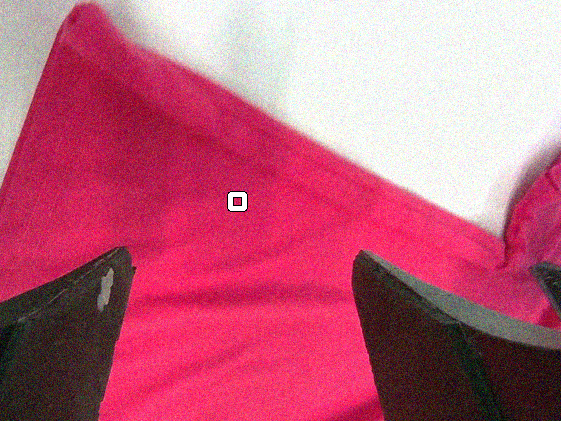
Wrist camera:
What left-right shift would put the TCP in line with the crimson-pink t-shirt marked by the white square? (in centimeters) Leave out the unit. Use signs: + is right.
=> -0.1
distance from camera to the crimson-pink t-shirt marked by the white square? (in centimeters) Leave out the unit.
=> 22.0
